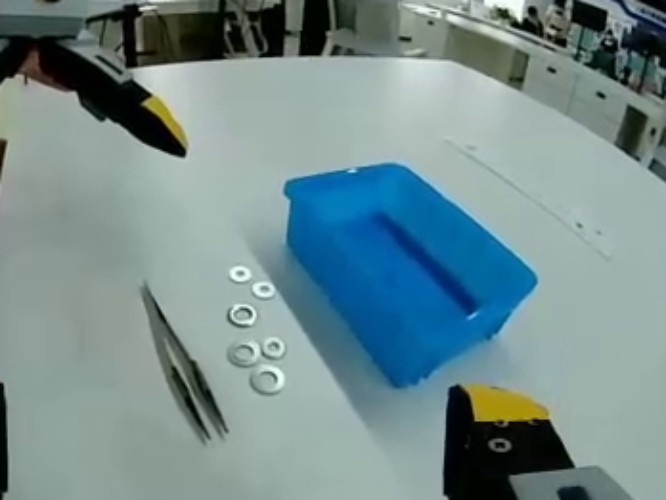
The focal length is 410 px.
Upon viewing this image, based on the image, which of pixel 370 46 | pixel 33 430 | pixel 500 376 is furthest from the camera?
pixel 370 46

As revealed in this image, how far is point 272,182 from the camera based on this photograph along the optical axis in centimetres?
39.2

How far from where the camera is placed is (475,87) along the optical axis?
0.91 meters

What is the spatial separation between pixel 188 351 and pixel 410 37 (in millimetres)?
3589

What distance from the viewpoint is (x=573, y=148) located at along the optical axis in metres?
0.70

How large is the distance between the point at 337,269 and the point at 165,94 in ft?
1.51

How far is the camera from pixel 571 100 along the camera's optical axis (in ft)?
6.95

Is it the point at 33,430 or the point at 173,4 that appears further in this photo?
the point at 173,4

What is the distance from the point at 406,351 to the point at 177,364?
0.13m

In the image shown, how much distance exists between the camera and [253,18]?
210.7 cm

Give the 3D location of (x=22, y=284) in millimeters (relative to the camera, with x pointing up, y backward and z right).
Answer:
(-31, -223, -216)

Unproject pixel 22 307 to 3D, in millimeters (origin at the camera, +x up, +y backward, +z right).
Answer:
(-45, -209, -203)

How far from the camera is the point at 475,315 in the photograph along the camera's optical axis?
0.722 ft

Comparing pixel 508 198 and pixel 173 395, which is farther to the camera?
pixel 508 198

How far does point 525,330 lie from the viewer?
294mm

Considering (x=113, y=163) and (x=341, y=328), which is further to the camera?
(x=113, y=163)

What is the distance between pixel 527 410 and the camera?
9.8 centimetres

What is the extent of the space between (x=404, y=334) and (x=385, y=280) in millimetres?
92

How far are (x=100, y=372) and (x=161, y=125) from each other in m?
0.17

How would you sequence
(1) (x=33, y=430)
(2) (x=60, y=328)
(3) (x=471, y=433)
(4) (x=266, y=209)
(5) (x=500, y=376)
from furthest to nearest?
(4) (x=266, y=209) → (5) (x=500, y=376) → (2) (x=60, y=328) → (1) (x=33, y=430) → (3) (x=471, y=433)

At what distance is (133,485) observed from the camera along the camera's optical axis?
0.15 m

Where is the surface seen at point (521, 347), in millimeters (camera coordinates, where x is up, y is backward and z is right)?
(-75, -279, 147)

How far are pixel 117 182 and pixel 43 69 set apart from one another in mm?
146
